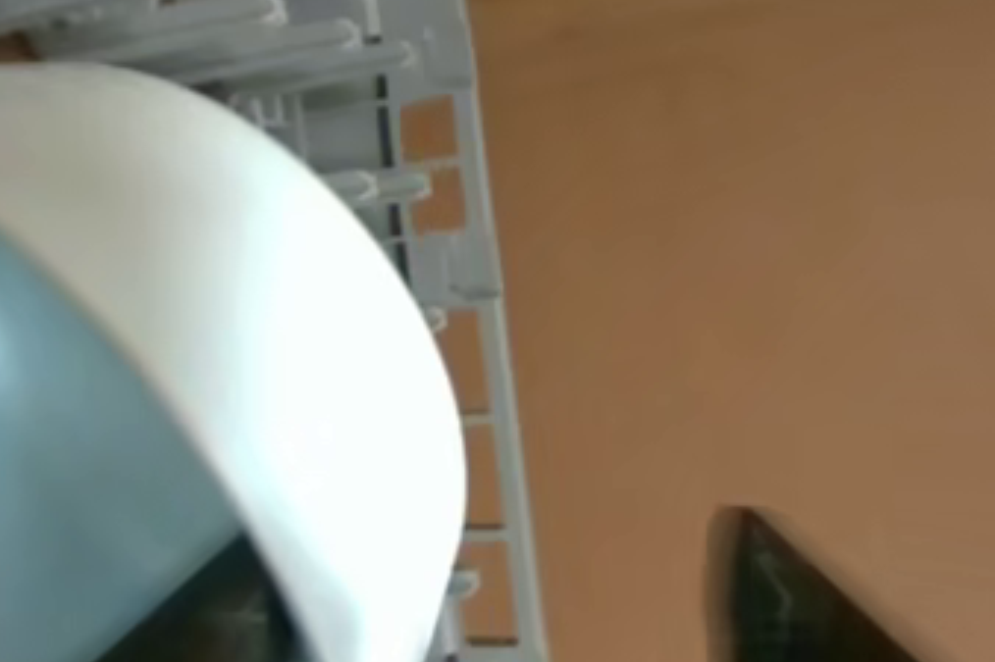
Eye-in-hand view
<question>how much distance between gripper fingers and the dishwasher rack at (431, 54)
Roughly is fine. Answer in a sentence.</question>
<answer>The gap from the gripper tips to the dishwasher rack at (431, 54) is around 14 in.</answer>
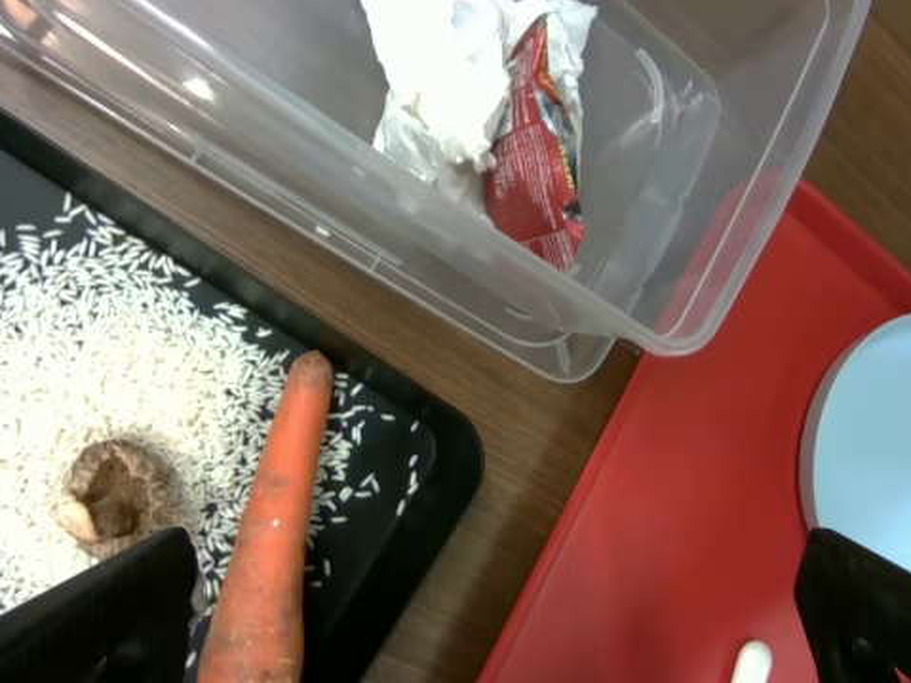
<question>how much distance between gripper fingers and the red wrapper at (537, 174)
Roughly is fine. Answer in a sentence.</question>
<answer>The gap from the gripper tips to the red wrapper at (537, 174) is around 7 in.</answer>
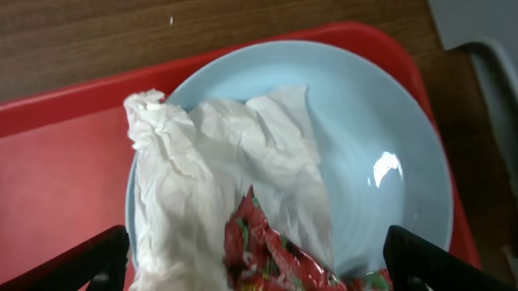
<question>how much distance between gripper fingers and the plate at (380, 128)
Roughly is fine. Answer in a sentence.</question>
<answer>The gap from the gripper tips to the plate at (380, 128) is around 4 in.</answer>
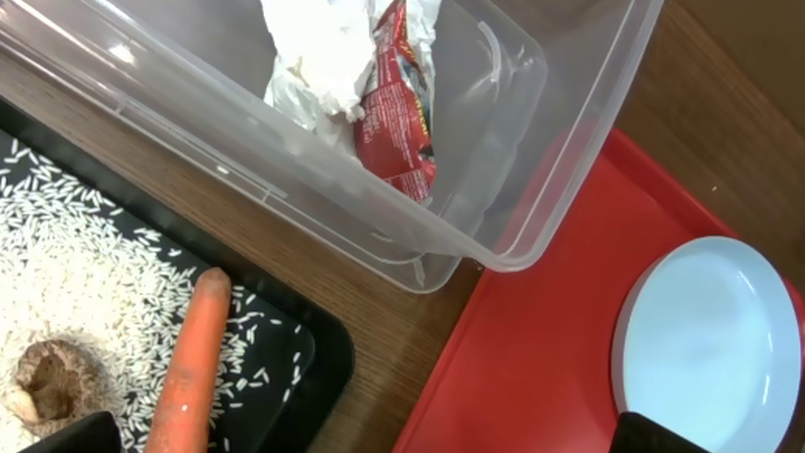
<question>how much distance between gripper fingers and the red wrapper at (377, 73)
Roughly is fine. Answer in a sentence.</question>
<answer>The gap from the gripper tips to the red wrapper at (377, 73) is around 8 in.</answer>
